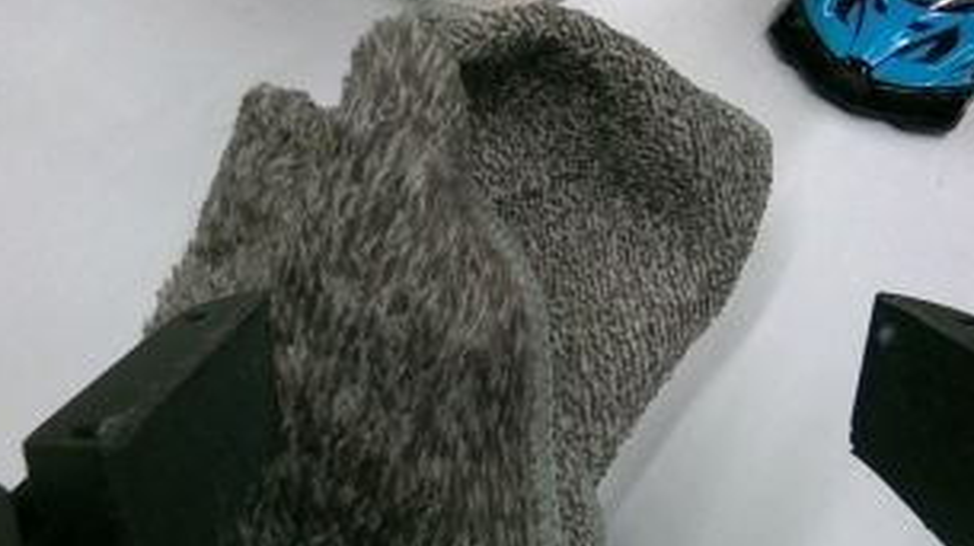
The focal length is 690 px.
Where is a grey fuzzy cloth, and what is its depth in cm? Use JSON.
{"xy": [416, 515], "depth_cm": 10.7}
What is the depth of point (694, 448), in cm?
16.4
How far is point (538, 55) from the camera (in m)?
0.164
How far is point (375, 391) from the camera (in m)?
0.108
